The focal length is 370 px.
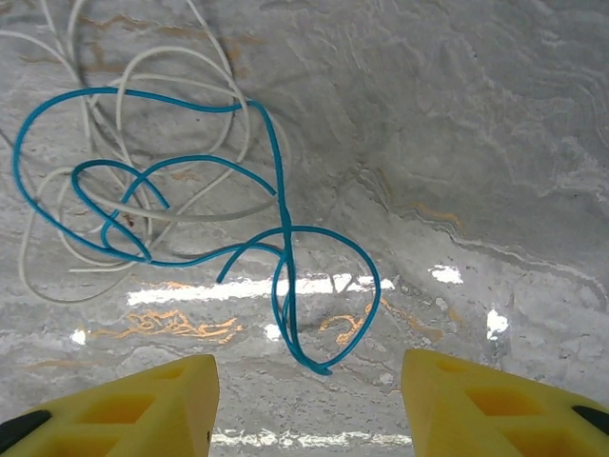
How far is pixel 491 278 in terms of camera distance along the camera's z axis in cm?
14.3

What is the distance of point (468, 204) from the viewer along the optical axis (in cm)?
13.7

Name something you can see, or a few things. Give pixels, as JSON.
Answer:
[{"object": "blue cable", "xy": [286, 228]}, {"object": "white cable", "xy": [181, 217]}]

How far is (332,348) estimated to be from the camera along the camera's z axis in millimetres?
158

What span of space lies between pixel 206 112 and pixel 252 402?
12.7 centimetres

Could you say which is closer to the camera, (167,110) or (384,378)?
(167,110)

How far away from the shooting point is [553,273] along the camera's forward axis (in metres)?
0.140

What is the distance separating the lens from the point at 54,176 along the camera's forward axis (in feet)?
0.492

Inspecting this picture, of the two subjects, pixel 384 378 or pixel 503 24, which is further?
pixel 384 378

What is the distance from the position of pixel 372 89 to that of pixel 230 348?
0.396 ft

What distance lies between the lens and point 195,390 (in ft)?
0.255

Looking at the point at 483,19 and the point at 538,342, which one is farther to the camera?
the point at 538,342

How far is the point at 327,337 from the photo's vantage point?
0.157m

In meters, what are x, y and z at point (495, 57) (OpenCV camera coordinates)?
(0.063, -0.057, 0.123)

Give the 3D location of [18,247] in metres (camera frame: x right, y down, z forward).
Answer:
(-0.125, 0.008, 0.160)

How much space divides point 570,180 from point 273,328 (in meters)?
0.126

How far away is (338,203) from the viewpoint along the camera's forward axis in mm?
141

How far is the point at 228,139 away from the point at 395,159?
6.2 centimetres
